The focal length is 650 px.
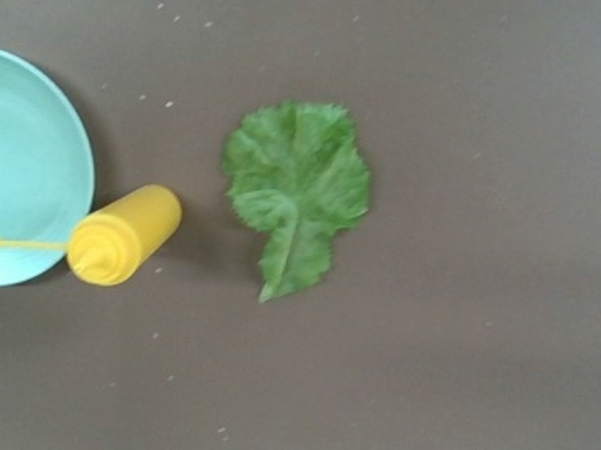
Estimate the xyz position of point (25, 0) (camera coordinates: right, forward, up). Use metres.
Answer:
(-0.222, 0.520, 0.181)

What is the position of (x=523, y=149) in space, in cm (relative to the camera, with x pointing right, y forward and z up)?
(17.9, 52.7, 6.0)

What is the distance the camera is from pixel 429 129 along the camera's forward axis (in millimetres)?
527

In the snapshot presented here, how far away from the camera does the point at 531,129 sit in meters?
0.52

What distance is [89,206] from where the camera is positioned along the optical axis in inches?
20.70

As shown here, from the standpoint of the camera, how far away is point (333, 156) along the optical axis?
52.4cm

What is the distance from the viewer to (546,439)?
577 mm

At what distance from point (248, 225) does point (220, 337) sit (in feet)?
0.39

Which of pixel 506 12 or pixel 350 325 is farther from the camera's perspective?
pixel 350 325

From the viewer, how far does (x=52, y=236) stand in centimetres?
54.9

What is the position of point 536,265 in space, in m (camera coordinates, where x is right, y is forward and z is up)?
(0.197, 0.546, -0.034)

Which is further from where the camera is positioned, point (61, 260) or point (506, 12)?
point (61, 260)

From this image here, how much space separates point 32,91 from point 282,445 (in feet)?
1.24

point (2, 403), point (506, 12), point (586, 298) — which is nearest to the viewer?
point (506, 12)

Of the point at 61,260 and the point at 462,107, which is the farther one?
the point at 61,260

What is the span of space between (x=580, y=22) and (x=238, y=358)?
0.39 meters

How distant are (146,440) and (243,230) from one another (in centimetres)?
22.4

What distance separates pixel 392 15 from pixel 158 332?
0.33 meters

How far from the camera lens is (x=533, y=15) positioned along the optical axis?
19.96 inches

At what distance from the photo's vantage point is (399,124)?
1.729 feet

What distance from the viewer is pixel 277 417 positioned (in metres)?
0.58

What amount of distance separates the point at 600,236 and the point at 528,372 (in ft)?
0.43

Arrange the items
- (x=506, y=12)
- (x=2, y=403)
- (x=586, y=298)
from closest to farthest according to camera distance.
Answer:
(x=506, y=12)
(x=586, y=298)
(x=2, y=403)
